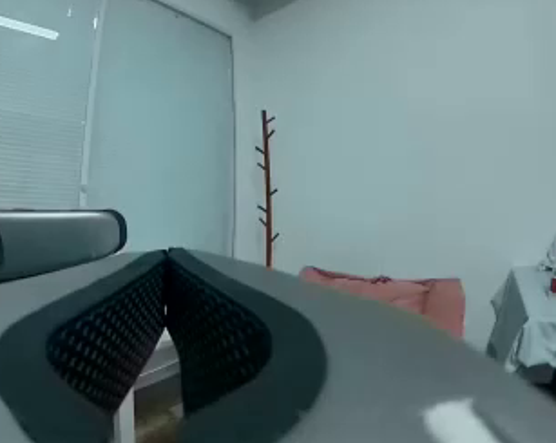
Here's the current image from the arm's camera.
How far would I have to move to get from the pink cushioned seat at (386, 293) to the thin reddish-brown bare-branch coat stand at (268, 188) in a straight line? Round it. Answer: 1.0 meters.
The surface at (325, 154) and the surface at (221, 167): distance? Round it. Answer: 0.7 meters.
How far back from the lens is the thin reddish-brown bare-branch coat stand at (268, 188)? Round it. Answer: 1.9 meters.
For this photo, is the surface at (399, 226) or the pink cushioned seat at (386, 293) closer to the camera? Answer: The pink cushioned seat at (386, 293).
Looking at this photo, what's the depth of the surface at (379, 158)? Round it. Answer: 1.6 meters.
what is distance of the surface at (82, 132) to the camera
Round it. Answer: 0.9 meters.
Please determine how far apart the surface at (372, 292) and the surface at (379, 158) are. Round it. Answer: 0.8 meters.
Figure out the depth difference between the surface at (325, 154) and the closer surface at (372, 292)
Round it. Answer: 0.7 meters.
